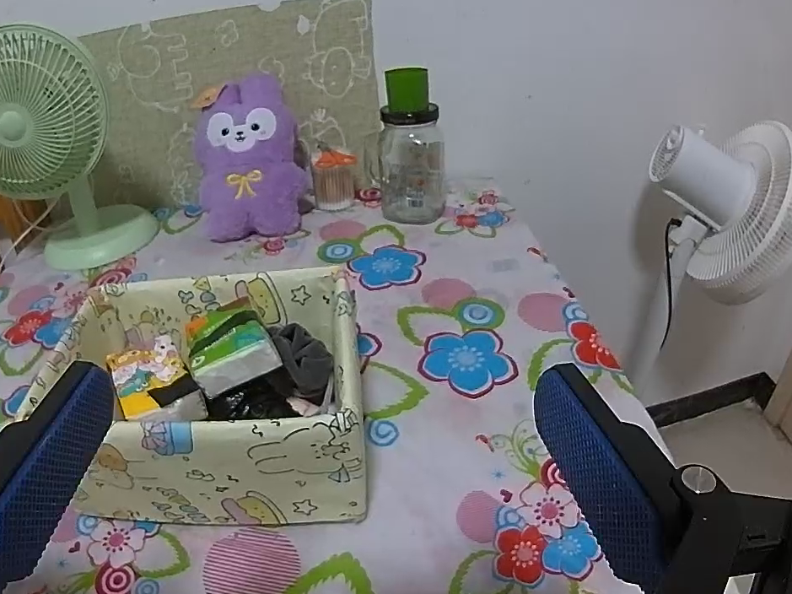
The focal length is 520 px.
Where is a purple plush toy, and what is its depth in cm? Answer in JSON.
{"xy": [253, 185], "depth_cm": 63.1}
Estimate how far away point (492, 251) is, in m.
0.55
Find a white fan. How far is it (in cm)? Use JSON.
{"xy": [750, 196], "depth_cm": 54.6}
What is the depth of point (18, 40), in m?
0.47
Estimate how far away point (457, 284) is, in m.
0.50
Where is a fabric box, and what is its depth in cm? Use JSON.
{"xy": [267, 470], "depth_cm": 24.6}
